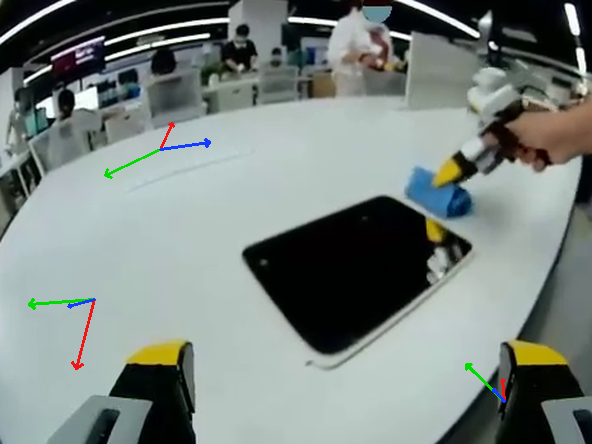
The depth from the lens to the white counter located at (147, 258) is 0.300 metres.
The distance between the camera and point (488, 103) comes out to 0.265 metres.
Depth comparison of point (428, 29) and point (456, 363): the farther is point (428, 29).
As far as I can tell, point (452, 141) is 0.658 metres from the camera.
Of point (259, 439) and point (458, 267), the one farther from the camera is point (458, 267).
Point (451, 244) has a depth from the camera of 0.279 metres.
